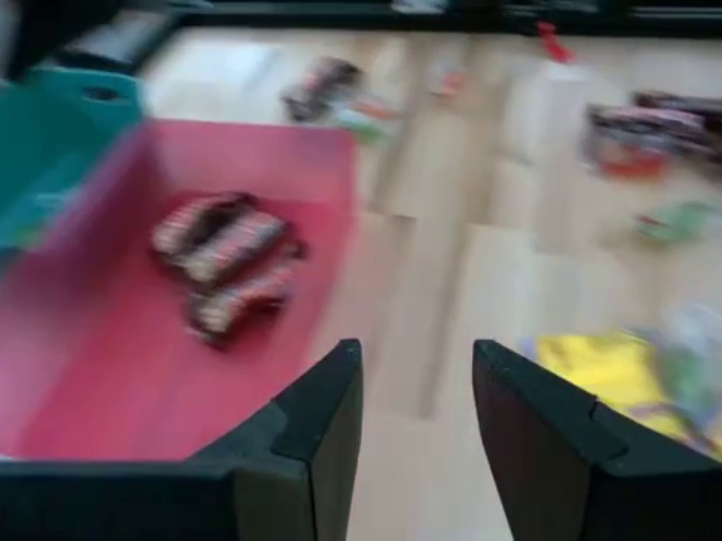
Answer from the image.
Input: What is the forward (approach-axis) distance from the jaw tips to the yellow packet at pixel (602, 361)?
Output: 142 mm.
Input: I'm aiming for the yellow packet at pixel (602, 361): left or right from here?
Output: Right.
